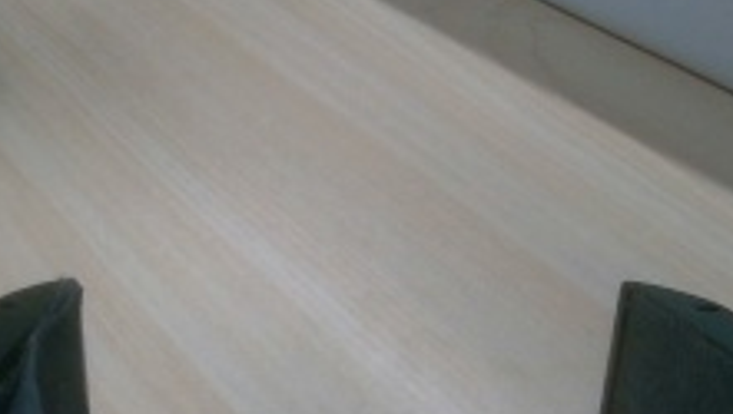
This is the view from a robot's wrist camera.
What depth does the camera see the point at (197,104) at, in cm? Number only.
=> 22.3
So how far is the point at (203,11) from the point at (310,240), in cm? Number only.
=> 10.4
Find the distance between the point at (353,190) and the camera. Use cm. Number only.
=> 20.1
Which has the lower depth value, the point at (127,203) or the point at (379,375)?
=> point at (379,375)
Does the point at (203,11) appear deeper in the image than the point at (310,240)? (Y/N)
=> Y
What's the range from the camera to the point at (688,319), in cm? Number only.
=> 8.7
